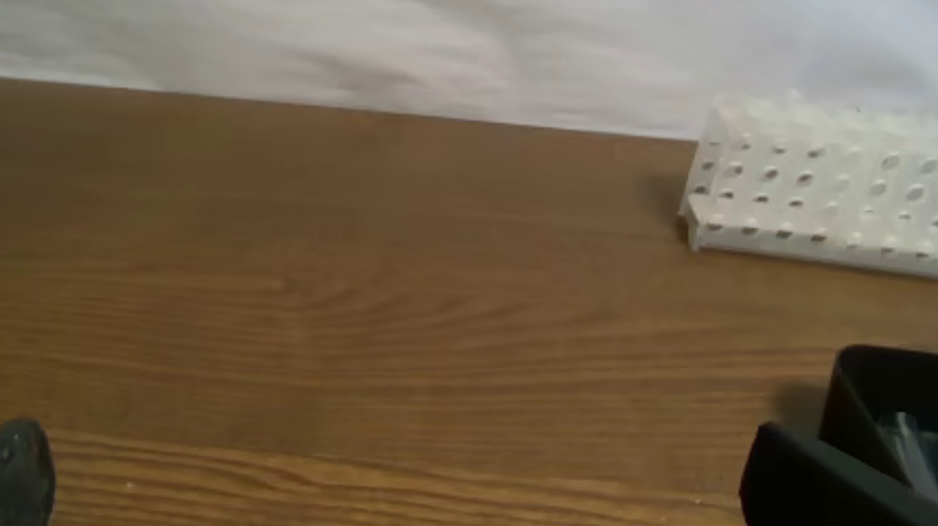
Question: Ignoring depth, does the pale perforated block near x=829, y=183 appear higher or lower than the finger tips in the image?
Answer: The pale perforated block near x=829, y=183 is higher in the image.

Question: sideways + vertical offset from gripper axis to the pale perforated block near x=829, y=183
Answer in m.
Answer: Go 0.252 m to the right and 0.112 m down.

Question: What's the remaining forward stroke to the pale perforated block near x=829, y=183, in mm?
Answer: The pale perforated block near x=829, y=183 is 348 mm ahead.

